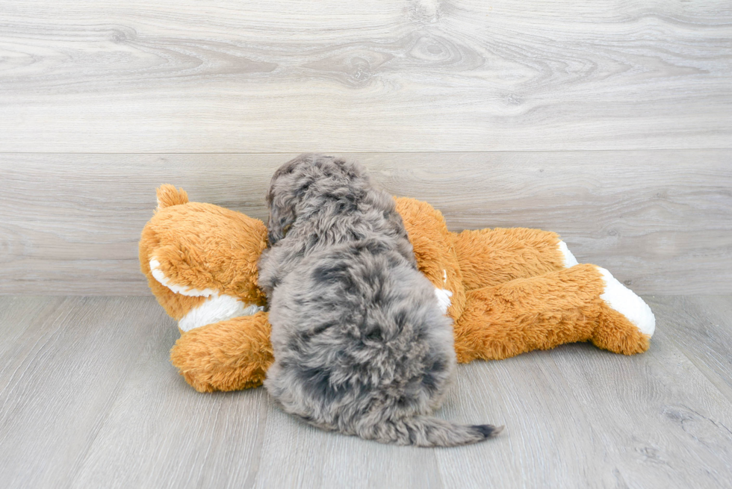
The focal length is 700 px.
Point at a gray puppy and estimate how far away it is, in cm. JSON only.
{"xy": [353, 311], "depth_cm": 69.7}
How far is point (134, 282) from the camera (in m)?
0.998
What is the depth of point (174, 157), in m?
0.919
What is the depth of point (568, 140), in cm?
92.8
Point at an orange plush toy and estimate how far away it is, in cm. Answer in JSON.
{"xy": [461, 271], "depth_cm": 88.6}
